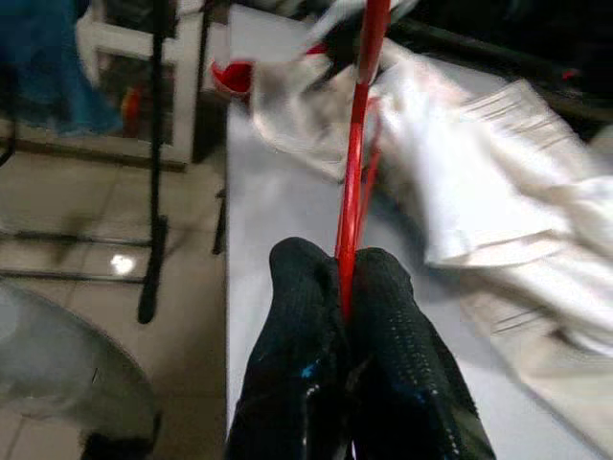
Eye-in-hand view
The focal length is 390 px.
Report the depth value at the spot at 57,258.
That's 41.1 in.
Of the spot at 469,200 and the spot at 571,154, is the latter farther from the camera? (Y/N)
Y
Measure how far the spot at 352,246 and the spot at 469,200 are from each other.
Roughly 8.4 in in a straight line.
